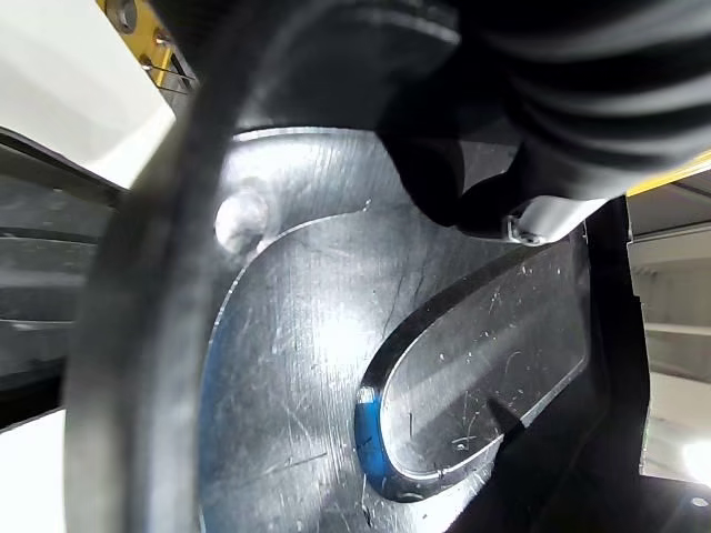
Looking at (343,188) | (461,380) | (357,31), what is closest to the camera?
(357,31)

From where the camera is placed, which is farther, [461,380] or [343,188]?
[461,380]

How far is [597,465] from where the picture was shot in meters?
0.186

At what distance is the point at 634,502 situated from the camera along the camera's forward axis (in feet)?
0.561

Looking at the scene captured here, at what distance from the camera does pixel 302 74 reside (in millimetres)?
70

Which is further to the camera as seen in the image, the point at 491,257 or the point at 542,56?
the point at 491,257

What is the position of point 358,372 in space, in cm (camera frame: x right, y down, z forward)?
(-0.2, 2.5, 8.6)

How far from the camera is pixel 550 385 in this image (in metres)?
0.173

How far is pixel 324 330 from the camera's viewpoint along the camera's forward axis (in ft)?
0.284

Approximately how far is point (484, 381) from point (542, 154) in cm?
9.3

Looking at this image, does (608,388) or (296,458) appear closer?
(296,458)

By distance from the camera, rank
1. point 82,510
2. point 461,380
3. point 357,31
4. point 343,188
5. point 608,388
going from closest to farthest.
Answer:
point 82,510
point 357,31
point 343,188
point 461,380
point 608,388

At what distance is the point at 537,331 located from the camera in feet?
0.527

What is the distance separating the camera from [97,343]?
0.053 meters

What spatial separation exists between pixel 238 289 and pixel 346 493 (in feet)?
0.179

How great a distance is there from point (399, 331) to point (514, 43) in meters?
0.071

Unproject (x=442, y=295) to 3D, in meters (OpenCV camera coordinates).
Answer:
(0.026, 0.007, 0.113)

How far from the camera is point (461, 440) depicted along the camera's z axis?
0.395 ft

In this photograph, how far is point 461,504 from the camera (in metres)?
0.116

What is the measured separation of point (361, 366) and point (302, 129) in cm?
6.0

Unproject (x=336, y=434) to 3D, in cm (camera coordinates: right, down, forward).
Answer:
(-0.7, 3.7, 7.9)

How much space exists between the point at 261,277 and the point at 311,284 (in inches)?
0.49

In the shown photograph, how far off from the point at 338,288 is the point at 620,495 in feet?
0.629
